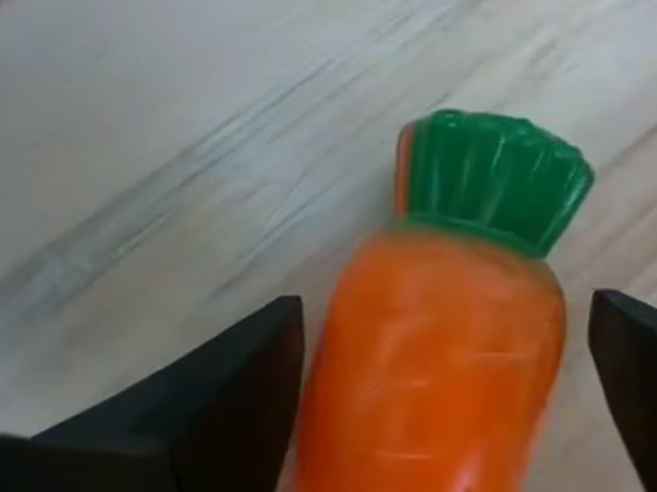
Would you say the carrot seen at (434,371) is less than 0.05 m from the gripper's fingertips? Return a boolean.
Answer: True
